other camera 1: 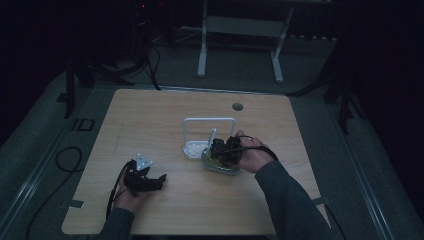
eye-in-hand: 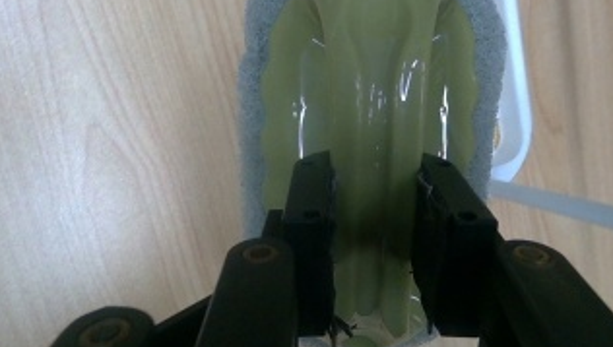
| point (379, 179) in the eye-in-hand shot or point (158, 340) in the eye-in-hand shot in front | Point (158, 340) in the eye-in-hand shot |
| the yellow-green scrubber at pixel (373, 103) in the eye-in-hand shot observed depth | 9.0 centimeters |
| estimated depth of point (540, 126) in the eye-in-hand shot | 22.3 centimeters |
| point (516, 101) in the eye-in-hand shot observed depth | 19.1 centimeters |
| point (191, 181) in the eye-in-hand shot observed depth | 18.4 centimeters |
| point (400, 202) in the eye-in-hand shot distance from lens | 9.4 centimeters |
